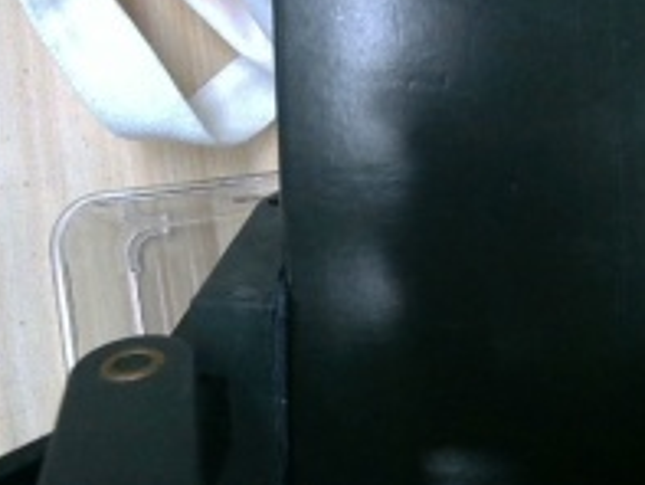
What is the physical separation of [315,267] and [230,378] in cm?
1.4

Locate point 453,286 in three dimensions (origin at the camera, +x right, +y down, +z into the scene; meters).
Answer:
(0.014, 0.005, 0.074)

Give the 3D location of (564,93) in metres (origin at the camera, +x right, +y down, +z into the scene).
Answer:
(0.025, -0.015, 0.070)

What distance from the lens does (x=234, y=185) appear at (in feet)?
0.776

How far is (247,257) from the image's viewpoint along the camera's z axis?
8.7 centimetres

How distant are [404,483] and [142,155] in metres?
0.181

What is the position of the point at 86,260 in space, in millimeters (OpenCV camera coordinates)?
(-71, 5, 234)

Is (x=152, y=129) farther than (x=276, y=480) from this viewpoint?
Yes

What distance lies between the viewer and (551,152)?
7.1 centimetres

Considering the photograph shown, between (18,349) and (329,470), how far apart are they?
178 millimetres

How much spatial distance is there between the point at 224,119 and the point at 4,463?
0.543 ft

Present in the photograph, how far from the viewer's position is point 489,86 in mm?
72

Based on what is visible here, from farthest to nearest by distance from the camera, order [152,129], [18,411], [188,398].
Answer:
1. [18,411]
2. [152,129]
3. [188,398]

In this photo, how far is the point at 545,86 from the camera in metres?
0.071

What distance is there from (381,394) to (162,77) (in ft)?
0.502

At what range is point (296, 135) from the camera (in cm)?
7.5

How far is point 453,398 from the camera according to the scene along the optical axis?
0.245 feet

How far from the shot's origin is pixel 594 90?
0.070 meters

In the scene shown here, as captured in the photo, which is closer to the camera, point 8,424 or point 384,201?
point 384,201

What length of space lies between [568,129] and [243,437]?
0.047 metres

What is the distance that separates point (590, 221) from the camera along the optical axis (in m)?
0.071

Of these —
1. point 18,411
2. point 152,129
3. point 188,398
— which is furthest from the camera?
point 18,411
